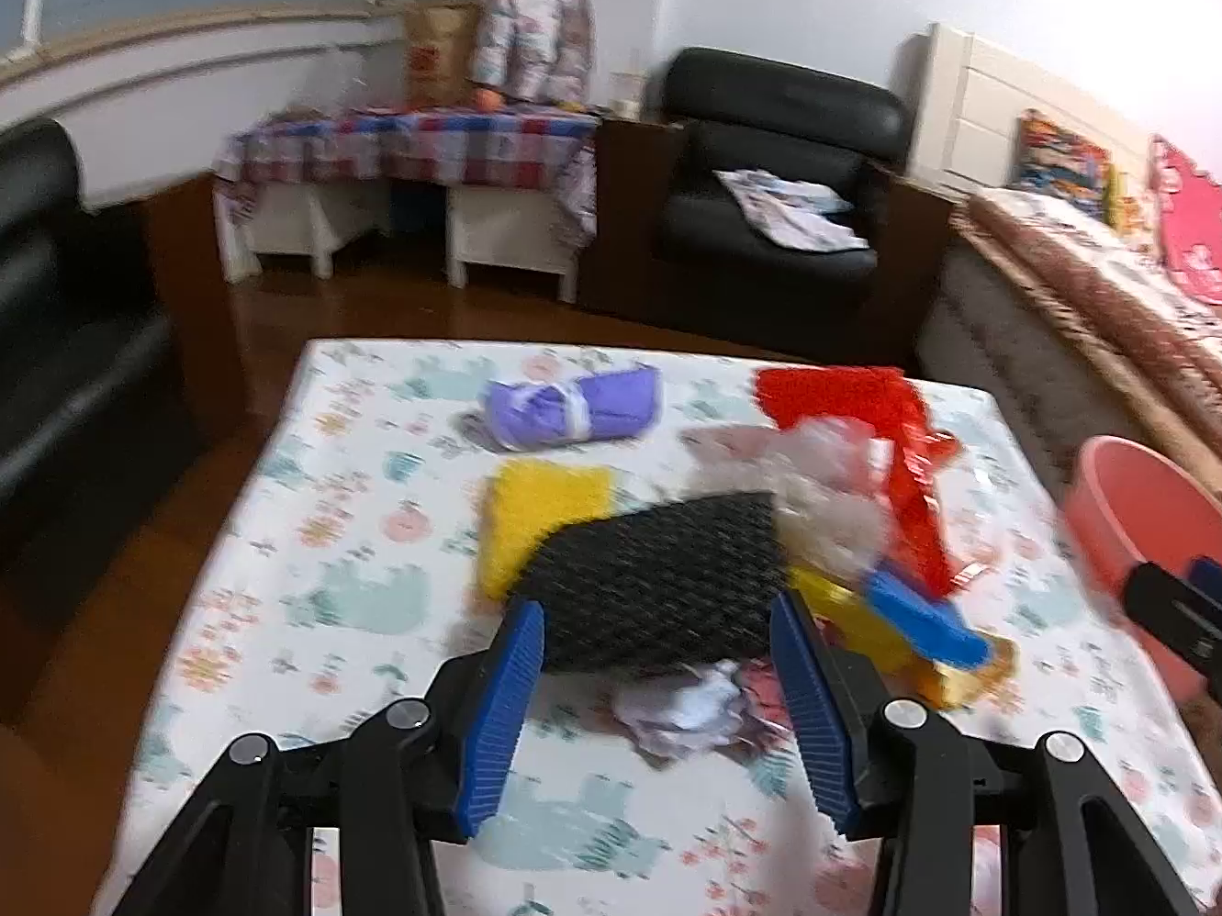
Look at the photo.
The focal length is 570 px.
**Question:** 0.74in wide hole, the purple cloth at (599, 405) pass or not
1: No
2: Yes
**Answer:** 1

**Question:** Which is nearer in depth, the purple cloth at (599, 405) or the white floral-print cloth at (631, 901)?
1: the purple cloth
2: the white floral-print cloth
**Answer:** 2

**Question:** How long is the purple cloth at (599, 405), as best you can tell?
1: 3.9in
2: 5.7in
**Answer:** 1

